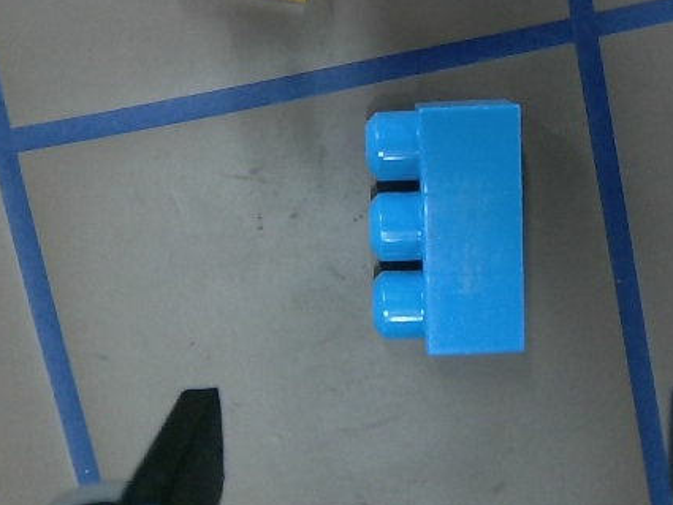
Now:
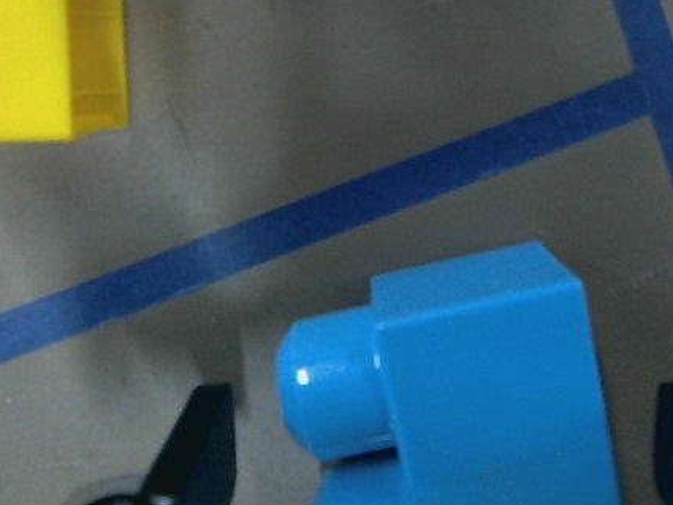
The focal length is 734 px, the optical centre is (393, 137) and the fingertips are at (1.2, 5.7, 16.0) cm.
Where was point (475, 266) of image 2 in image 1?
[471, 101]
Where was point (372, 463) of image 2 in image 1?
[404, 191]
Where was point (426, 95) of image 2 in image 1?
[459, 12]
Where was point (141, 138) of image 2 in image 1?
[310, 10]
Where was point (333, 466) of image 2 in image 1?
[382, 190]
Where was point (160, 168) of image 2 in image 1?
[317, 26]
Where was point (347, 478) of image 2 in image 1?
[389, 197]
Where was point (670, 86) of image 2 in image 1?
[587, 29]
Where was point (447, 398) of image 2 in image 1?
[448, 153]
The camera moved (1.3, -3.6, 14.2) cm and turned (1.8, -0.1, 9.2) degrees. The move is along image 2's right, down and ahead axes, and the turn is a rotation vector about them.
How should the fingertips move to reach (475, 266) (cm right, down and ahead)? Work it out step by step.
Match in image 1: (471, 101)
Lens distortion: small
Without the rotation = (471, 101) rotated by (-1.8, 0.1, -9.2) degrees = (467, 112)
Parallax in y = 112 - 266 = -154 px
Pixels from centre = 112 - 137 = -25 px
Depth = (focal length * move down - pixels from centre * move ahead) / parallax = (734 * (-3.6) - (-25) * 14.2) / (-154) = (-2642.4 - (-355)) / (-154) = -2287.4 / (-154) = 14.9 cm
Right of the camera = (x - centre x) * depth / focal length = (475 - 393) * 14.9 / 734 = 1.7 cm
Down from the camera = (y - centre y) * depth / focal length = (266 - 137) * 14.9 / 734 = 2.6 cm
From the fingertips = (right, down, depth) - fingertips = (1.7, 2.6, 14.9) - (1.2, 5.7, 16.0) = (0.5, -3.1, -1.1) cm
Would closing now pinch that exact spot? no
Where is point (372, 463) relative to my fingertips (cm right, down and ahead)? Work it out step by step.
Match in image 1: (404, 191)
Lens distortion: small
Without the rotation = (404, 191) rotated by (-1.8, 0.1, -9.2) degrees = (416, 212)
Parallax in y = 212 - 463 = -251 px
Pixels from centre = 212 - 137 = 75 px
Depth = (focal length * move down - pixels from centre * move ahead) / parallax = (734 * (-3.6) - 75 * 14.2) / (-251) = (-2642.4 - 1065) / (-251) = -3707.4 / (-251) = 14.8 cm
Right of the camera = (x - centre x) * depth / focal length = (372 - 393) * 14.8 / 734 = -0.4 cm
Down from the camera = (y - centre y) * depth / focal length = (463 - 137) * 14.8 / 734 = 6.6 cm
From the fingertips = (right, down, depth) - fingertips = (-0.4, 6.6, 14.8) - (1.2, 5.7, 16.0) = (-1.6, 0.9, -1.2) cm
Would closing now pinch that exact spot? yes
